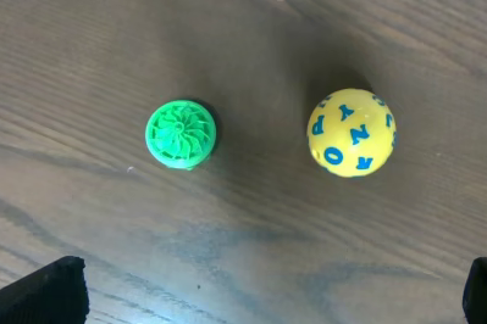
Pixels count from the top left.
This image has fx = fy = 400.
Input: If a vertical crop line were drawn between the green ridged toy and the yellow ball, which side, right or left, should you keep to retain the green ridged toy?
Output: left
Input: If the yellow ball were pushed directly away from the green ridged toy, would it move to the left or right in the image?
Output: right
